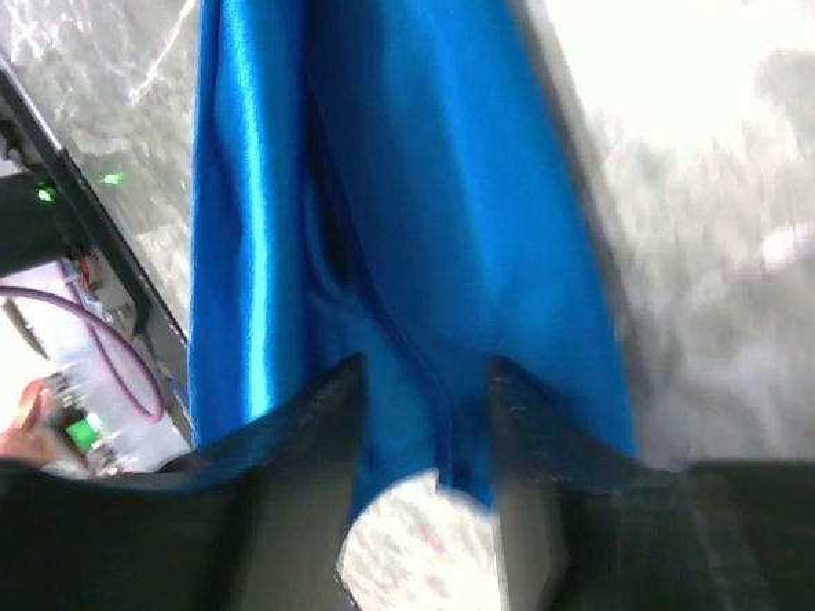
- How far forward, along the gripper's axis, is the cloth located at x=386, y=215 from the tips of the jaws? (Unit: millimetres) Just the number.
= 31
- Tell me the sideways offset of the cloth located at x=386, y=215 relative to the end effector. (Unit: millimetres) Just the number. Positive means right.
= -10
